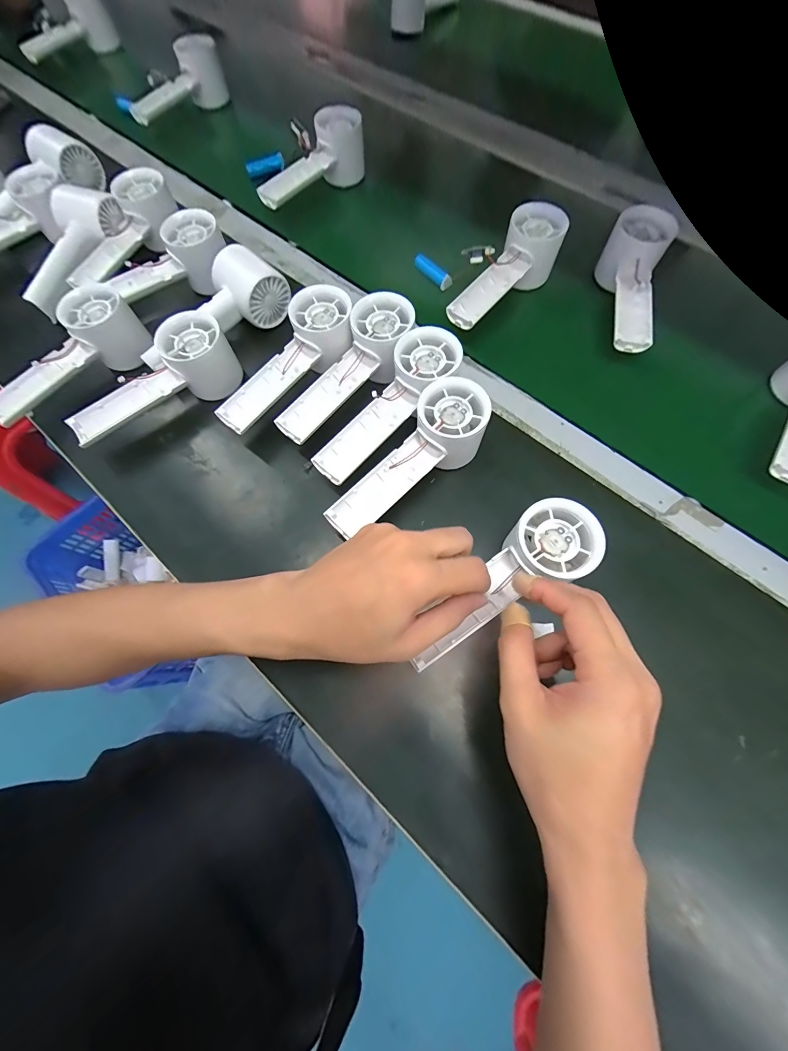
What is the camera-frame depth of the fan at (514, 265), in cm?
37.8
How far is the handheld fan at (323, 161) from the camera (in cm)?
45.0
